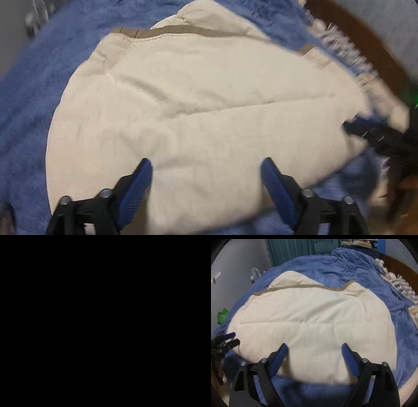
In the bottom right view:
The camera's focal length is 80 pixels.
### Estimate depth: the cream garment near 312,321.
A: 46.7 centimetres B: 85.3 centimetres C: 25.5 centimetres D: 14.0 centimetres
D

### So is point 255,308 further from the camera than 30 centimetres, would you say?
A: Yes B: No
B

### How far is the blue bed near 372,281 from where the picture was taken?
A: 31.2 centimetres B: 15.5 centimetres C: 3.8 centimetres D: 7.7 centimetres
A

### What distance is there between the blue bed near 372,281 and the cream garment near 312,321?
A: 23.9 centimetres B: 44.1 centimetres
B

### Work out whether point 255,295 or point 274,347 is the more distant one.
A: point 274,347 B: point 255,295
B

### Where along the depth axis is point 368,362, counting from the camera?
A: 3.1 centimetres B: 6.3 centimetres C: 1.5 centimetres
B

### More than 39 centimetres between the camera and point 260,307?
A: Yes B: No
B

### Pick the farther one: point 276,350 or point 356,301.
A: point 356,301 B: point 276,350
A

